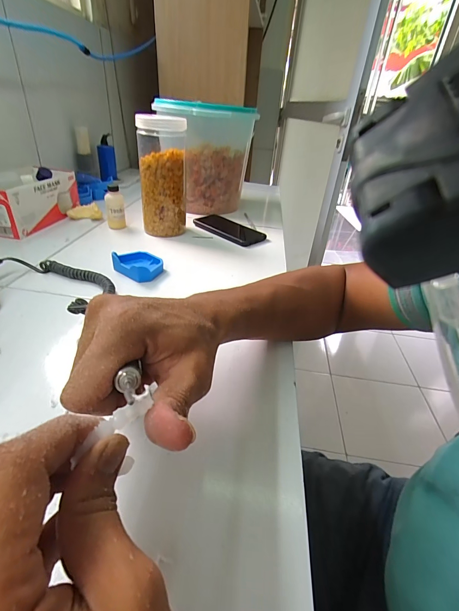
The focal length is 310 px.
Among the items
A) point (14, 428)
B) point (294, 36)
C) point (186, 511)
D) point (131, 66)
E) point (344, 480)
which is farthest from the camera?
point (294, 36)

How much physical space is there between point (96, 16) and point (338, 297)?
1122mm

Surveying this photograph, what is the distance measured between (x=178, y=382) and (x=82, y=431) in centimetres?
5.8

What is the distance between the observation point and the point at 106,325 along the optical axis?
179mm

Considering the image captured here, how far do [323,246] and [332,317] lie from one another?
119.9 cm

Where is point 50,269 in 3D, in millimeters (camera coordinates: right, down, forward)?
(-274, -56, 471)

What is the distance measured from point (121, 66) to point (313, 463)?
1215 mm

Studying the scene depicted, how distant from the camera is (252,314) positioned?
28.1 centimetres

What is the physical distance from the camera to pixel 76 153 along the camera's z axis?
0.849 m

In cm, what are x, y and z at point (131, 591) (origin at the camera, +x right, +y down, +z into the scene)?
(-3.3, 9.8, 10.5)

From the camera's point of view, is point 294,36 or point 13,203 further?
point 294,36

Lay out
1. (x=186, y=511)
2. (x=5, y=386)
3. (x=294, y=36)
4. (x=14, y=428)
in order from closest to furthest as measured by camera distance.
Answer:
(x=186, y=511)
(x=14, y=428)
(x=5, y=386)
(x=294, y=36)

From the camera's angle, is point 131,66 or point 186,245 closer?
point 186,245

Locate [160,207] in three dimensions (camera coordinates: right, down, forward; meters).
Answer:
(-0.134, -0.192, 0.598)

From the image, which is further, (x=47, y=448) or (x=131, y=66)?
(x=131, y=66)

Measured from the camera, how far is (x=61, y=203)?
0.657m

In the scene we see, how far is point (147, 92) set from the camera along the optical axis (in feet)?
3.585

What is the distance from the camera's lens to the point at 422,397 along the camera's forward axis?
141.6cm

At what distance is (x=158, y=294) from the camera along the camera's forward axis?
1.551 ft

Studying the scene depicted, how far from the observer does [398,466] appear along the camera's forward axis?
44.29 inches

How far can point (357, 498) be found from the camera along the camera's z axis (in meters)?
0.427

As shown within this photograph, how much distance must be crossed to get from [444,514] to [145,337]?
314 mm

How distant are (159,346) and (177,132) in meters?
0.484
